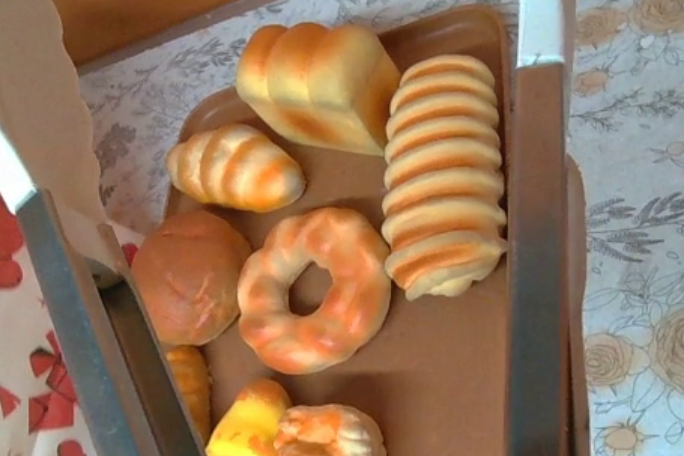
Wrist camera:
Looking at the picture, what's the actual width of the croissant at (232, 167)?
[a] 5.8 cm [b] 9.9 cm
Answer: a
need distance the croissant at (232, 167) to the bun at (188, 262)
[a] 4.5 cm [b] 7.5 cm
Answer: b
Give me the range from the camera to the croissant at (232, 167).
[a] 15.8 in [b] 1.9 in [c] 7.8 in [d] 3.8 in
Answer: a
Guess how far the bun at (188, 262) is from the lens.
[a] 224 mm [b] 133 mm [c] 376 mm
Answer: c
